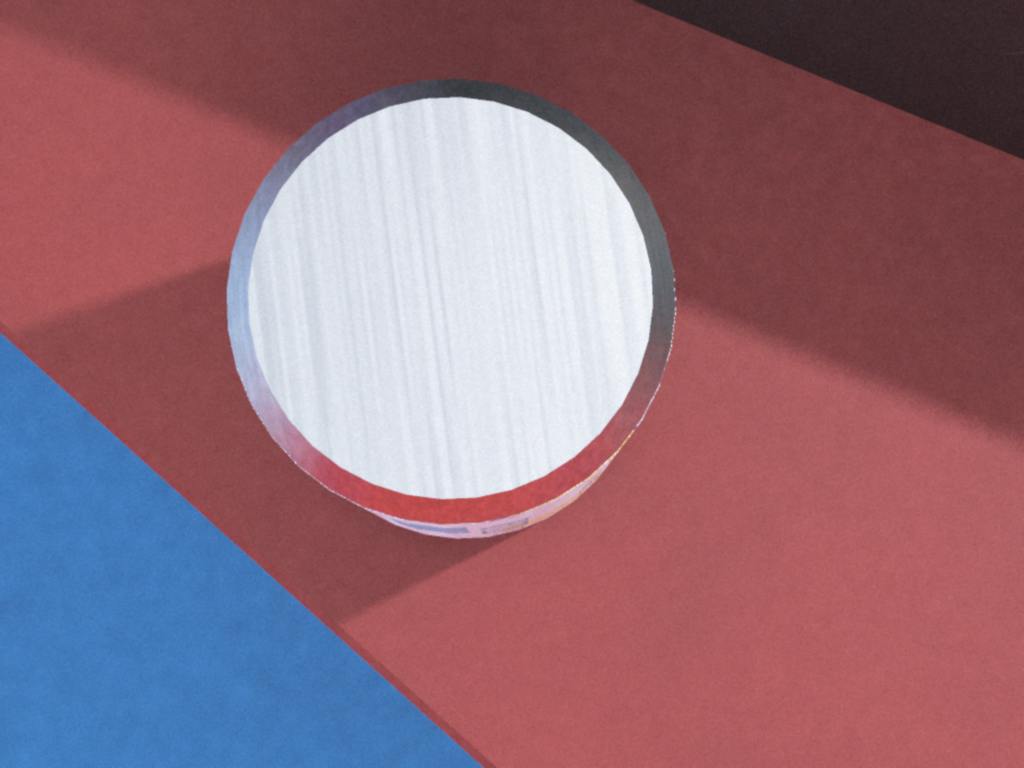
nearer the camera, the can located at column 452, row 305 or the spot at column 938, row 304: The can located at column 452, row 305
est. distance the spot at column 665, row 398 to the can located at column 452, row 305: 11.8 centimetres
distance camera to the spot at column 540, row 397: 37.3 centimetres
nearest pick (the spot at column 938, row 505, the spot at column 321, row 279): The spot at column 321, row 279
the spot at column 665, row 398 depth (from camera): 48.3 centimetres
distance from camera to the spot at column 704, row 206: 48.7 centimetres
